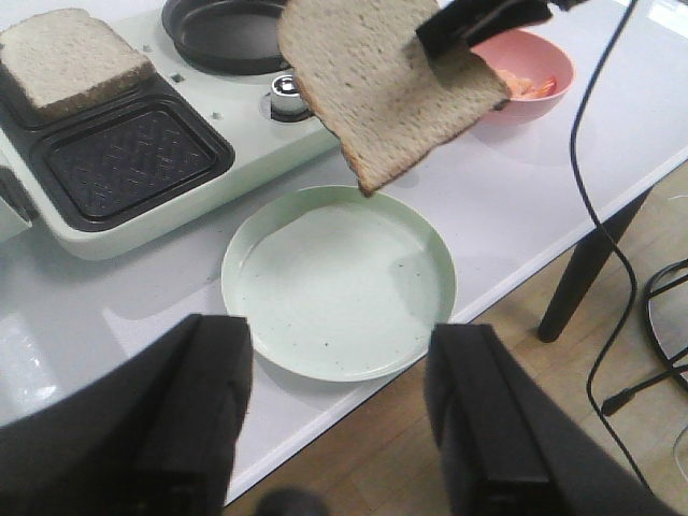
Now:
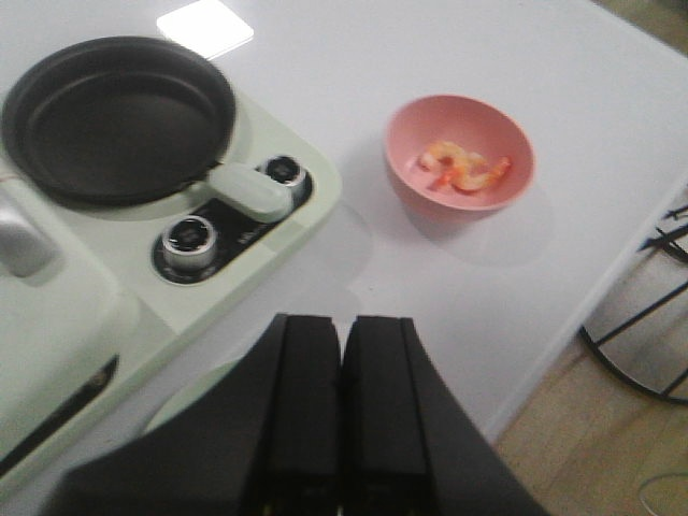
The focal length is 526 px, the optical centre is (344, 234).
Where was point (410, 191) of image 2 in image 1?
hidden
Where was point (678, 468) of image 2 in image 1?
out of view
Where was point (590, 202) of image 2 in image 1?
[631, 127]
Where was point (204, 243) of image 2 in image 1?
[299, 92]
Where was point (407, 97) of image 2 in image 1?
hidden
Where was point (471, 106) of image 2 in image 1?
[524, 38]
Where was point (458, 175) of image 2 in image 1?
[509, 94]
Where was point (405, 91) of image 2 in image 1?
hidden
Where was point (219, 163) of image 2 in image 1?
hidden
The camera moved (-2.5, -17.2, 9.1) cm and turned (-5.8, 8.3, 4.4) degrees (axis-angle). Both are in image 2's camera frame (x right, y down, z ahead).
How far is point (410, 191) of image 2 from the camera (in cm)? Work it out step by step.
Same point in image 1: hidden, so can't triangulate
Depth by eye ≈ 43.0 cm
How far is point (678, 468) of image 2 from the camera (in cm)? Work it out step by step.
Same point in image 1: out of view, so can't triangulate
Depth by eye ≈ 121.5 cm
